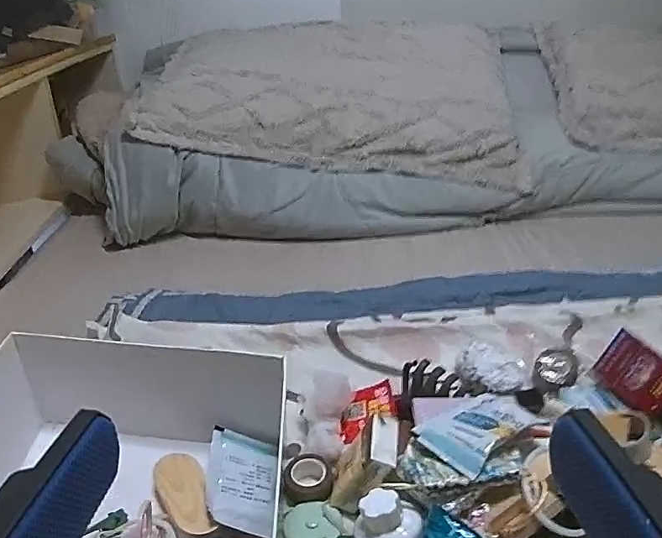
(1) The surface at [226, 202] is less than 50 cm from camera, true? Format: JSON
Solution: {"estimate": false}
